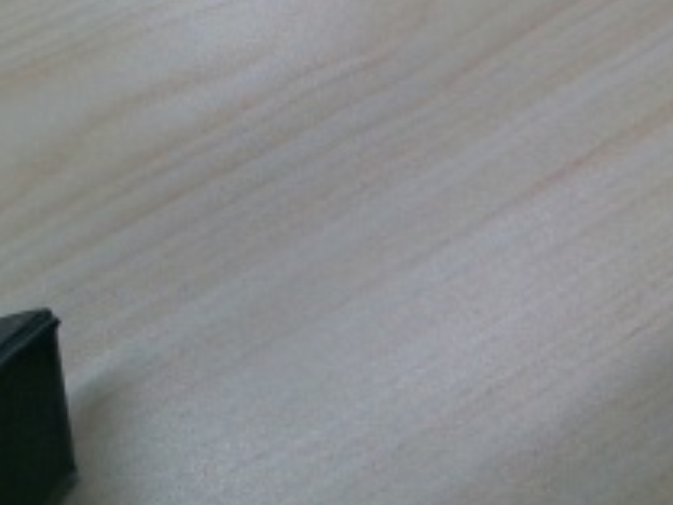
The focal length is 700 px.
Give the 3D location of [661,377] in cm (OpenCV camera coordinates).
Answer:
(4.9, 1.9, 10.5)

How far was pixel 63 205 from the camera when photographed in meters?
0.121

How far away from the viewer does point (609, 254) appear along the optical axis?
0.116m

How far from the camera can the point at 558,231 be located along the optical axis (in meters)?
0.118

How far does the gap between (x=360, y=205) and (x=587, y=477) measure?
0.056m

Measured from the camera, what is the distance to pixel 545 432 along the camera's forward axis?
0.101m

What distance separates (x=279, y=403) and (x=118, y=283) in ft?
0.110

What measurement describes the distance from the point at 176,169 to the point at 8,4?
0.185 feet

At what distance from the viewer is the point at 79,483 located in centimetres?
9.9

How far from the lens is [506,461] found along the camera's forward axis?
99 mm

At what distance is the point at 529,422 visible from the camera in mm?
102

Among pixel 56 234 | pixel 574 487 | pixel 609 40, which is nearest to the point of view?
pixel 574 487

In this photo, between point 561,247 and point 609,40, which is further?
point 609,40

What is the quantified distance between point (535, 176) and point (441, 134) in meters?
0.018

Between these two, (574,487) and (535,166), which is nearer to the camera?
(574,487)

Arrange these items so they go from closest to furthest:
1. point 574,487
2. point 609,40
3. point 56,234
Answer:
1. point 574,487
2. point 56,234
3. point 609,40

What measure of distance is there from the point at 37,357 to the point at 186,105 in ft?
0.213

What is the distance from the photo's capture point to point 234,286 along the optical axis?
11.3 cm

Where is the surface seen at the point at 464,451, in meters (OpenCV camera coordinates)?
(0.019, 0.029, 0.100)

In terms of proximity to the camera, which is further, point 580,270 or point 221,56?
point 221,56

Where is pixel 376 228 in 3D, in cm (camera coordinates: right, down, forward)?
(0.7, -0.4, 11.8)

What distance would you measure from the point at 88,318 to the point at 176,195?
2.6cm

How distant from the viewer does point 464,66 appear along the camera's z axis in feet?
0.445
